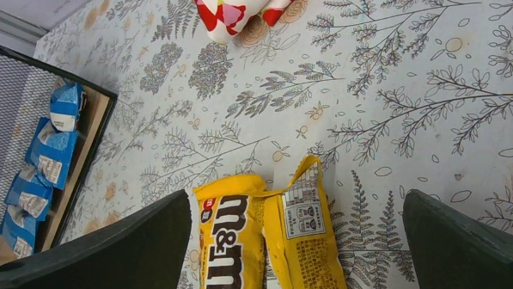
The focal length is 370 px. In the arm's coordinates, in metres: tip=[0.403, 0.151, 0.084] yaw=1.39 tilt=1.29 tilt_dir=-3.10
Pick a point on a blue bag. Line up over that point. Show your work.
Blue bag: pixel (30, 191)
Going straight down, the gripper lands at: (382, 222)
Error right in the picture ≈ -0.418 m
Error up in the picture ≈ 0.070 m
Picture right, in the arm's axes = (cos(yaw), sin(yaw)) = (cos(1.39), sin(1.39)) = (0.180, 0.984)
Picture up, in the arm's axes = (-sin(yaw), cos(yaw)) = (-0.984, 0.180)
Move = error right × picture right + error up × picture up = -0.418 × (0.180, 0.984) + 0.070 × (-0.984, 0.180) = (-0.144, -0.399) m
New position = tip + move = (0.403, 0.151) + (-0.144, -0.399) = (0.259, -0.248) m
Distance to move = √((-0.144)² + (-0.399)²) = 0.424 m
Lined up already (within 0.02 m)? 0.424 ≥ 0.02, so no
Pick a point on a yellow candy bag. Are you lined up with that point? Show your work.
Yellow candy bag: pixel (229, 211)
Going straight down, the gripper lands at: (382, 222)
Error right in the picture ≈ -0.102 m
Error up in the picture ≈ 0.015 m
Picture right, in the arm's axes = (cos(yaw), sin(yaw)) = (cos(1.39), sin(1.39)) = (0.180, 0.984)
Picture up, in the arm's axes = (-sin(yaw), cos(yaw)) = (-0.984, 0.180)
Move = error right × picture right + error up × picture up = -0.102 × (0.180, 0.984) + 0.015 × (-0.984, 0.180) = (-0.033, -0.098) m
New position = tip + move = (0.403, 0.151) + (-0.033, -0.098) = (0.370, 0.053) m
Distance to move = √((-0.033)² + (-0.098)²) = 0.103 m
Lined up (within 0.02 m)? 0.103 ≥ 0.02, so no
